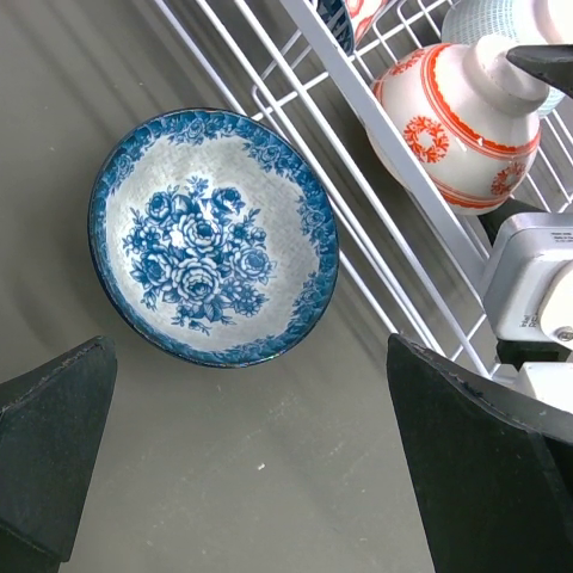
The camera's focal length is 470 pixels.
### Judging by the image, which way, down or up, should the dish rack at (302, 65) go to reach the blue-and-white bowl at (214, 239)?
Down

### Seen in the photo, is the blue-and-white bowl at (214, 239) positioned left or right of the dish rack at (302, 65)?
Left

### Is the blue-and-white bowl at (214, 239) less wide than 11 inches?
Yes

